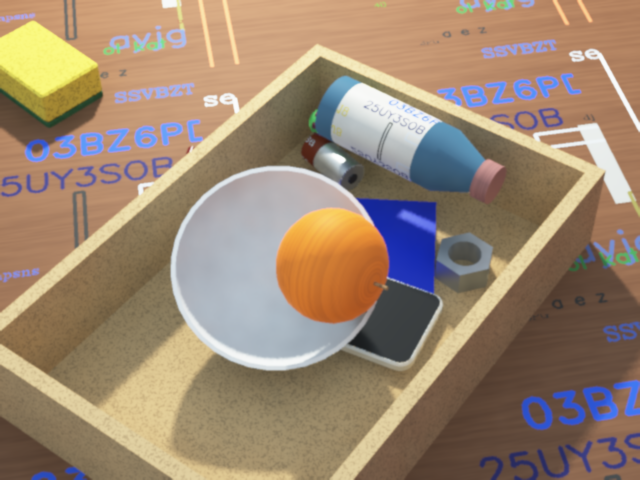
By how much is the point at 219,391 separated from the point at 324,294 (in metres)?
0.124

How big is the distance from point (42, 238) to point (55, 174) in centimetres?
7.3

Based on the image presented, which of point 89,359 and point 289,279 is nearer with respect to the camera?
point 289,279

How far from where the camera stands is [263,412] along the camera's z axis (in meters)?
0.810

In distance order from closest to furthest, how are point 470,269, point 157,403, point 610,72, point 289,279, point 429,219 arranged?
point 289,279, point 157,403, point 470,269, point 429,219, point 610,72

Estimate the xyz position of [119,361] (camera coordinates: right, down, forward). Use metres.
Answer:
(-0.142, 0.086, 0.842)

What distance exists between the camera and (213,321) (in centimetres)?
82.9

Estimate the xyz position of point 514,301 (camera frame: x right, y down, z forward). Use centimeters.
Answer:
(13.3, 4.2, 81.2)

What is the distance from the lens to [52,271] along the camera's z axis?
804 millimetres

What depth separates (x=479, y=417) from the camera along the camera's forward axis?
80.8 centimetres

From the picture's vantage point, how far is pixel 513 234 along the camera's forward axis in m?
0.921

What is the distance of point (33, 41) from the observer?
3.424 ft

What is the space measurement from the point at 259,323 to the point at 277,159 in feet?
0.604

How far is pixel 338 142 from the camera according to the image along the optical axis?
908 mm

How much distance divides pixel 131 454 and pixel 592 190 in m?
0.379

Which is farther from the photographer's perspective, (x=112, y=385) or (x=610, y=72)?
(x=610, y=72)

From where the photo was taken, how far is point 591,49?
1.084 metres
